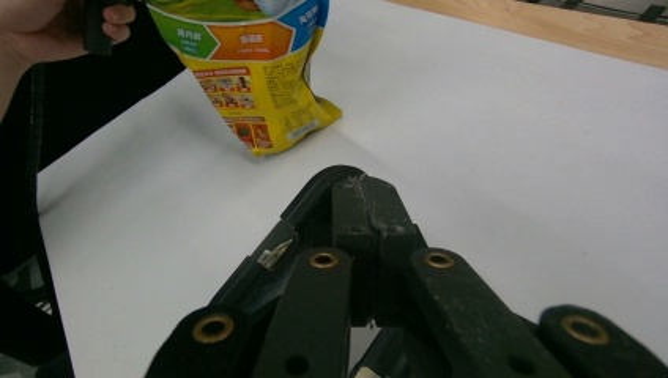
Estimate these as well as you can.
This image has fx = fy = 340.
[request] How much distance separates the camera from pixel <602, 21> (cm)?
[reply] 34.7cm
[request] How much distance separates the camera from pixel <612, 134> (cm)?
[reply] 25.3cm
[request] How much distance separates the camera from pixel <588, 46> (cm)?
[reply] 33.4cm
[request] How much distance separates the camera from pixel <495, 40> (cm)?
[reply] 34.9cm
